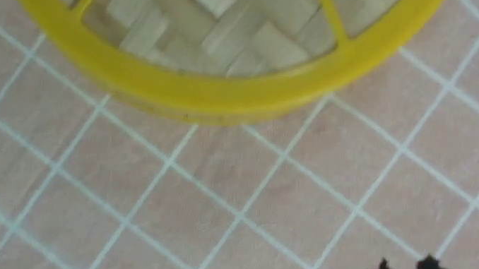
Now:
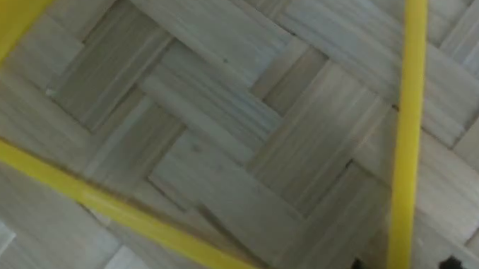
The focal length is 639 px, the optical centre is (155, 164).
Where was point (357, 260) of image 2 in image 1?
moved
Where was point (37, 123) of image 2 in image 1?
out of view
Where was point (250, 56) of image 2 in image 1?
out of view
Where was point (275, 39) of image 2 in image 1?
out of view
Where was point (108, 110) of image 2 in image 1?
out of view
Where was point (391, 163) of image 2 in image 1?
out of view
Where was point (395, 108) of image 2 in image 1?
out of view
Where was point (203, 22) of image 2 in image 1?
out of view
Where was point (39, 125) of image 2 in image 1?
out of view
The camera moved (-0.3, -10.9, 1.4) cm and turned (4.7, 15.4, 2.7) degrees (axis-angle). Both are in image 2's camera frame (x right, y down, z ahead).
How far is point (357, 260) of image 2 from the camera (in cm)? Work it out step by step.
Match in image 1: it moved, so can't triangulate
Depth by eye ≈ 12.4 cm
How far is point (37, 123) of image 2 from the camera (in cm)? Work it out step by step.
Match in image 1: out of view, so can't triangulate
Depth by eye ≈ 14.5 cm
